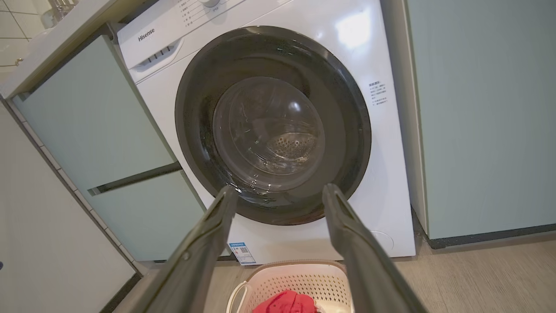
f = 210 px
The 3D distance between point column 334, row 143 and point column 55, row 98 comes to 83 cm.
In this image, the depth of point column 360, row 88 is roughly 43 cm.
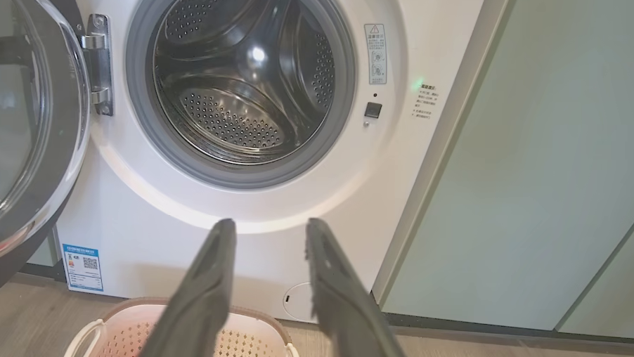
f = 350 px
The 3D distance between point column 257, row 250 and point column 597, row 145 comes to 58 cm.
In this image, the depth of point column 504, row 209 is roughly 62 cm.
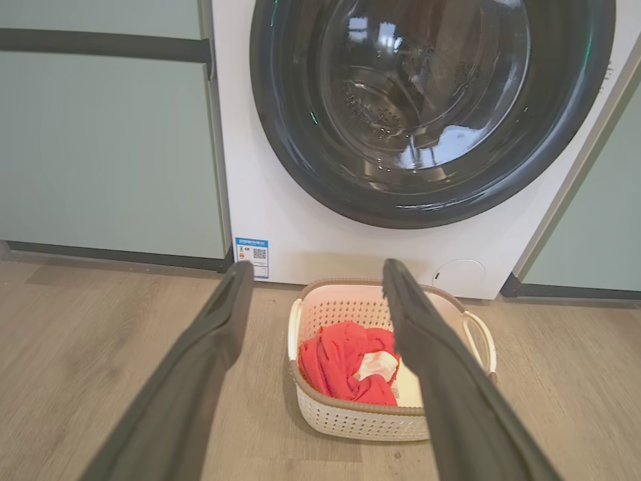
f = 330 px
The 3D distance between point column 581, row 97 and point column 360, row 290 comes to 44 cm.
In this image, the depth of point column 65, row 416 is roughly 52 cm.
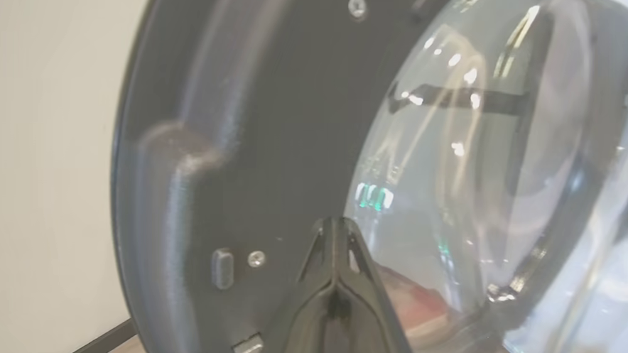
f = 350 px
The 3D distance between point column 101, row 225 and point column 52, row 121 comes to 22 cm.
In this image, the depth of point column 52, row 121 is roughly 62 cm.
